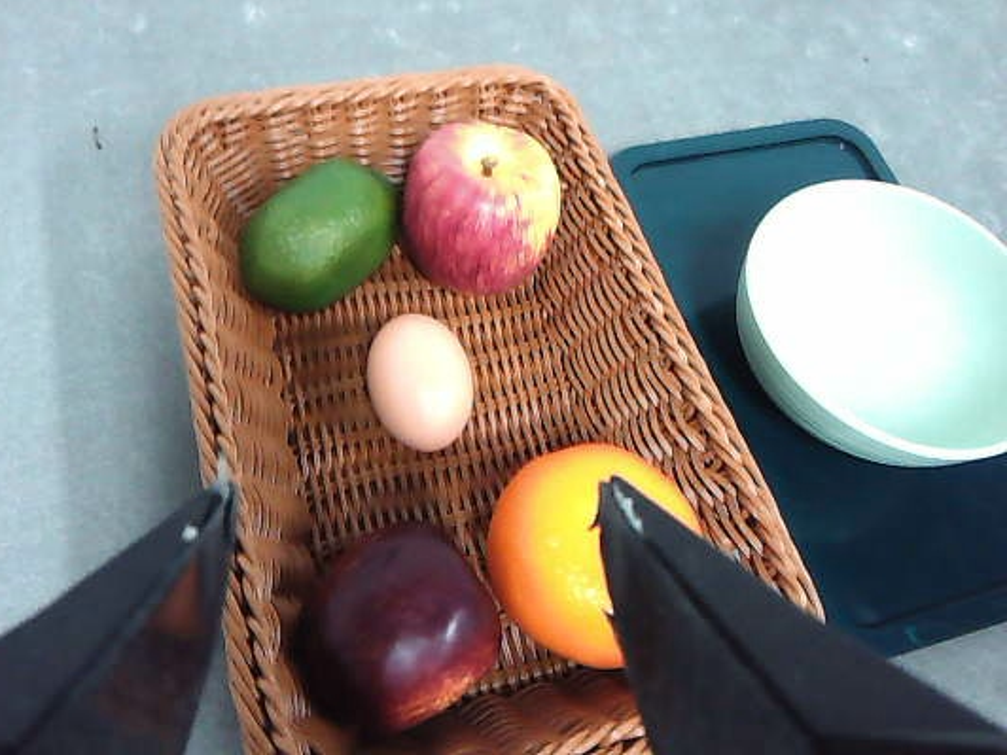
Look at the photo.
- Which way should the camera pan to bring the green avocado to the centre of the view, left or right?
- left
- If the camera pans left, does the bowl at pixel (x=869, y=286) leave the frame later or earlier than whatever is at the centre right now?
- earlier
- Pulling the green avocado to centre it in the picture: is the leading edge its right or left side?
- right
